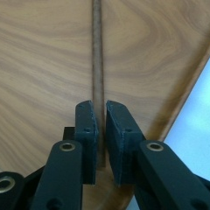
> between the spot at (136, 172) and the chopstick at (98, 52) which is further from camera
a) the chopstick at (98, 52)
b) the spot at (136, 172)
a)
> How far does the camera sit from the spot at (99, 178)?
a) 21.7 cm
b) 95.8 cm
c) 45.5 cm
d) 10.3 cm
d)
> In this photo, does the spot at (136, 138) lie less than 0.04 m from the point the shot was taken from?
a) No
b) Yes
a)
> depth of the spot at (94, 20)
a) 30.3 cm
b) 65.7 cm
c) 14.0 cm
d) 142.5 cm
c)
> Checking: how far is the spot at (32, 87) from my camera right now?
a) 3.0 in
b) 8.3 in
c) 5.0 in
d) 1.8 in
c)
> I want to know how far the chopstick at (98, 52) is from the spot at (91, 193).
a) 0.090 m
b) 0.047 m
a)
